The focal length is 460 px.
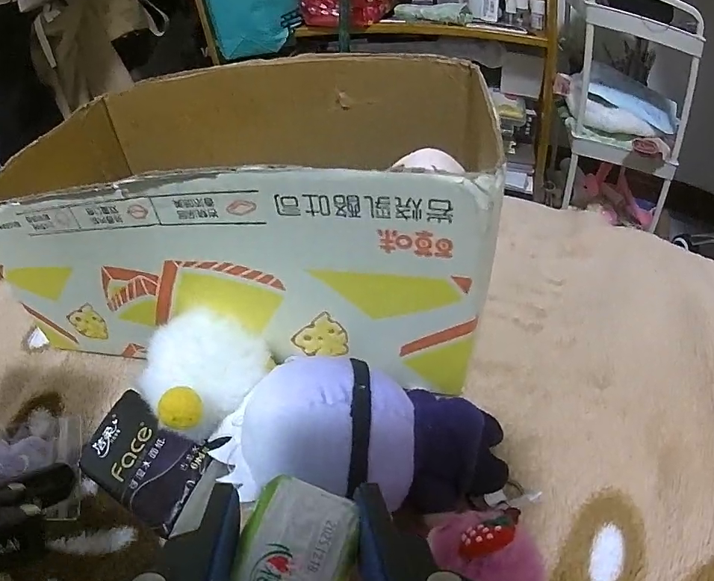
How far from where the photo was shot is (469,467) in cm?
15.7

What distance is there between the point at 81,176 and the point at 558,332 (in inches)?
11.82

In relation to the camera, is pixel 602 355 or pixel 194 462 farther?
pixel 602 355

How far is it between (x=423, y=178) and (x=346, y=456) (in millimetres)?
90

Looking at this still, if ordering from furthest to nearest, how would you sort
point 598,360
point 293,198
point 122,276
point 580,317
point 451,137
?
point 451,137, point 580,317, point 598,360, point 122,276, point 293,198

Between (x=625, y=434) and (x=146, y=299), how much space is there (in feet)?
0.760

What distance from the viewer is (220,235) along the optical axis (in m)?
0.159

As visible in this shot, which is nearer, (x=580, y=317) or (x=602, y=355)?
(x=602, y=355)

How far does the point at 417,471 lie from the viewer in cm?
15.0

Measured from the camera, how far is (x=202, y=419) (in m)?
0.150

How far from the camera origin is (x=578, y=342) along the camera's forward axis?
0.744 ft

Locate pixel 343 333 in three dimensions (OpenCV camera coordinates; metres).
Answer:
(-0.006, 0.017, 0.187)

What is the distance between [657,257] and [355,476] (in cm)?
27.1

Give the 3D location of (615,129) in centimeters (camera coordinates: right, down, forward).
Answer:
(42.4, -27.9, 64.0)

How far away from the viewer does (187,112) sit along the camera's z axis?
0.273m

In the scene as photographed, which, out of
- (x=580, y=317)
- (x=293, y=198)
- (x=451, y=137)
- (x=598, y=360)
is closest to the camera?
(x=293, y=198)

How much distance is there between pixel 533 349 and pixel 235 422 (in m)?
0.152

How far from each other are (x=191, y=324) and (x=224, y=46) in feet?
2.792

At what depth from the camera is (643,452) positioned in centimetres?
17.8

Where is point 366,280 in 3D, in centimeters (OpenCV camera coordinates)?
(0.3, -0.4, 16.5)

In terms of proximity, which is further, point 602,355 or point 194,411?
point 602,355

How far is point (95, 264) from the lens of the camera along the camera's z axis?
0.180 meters

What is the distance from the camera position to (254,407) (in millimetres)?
158
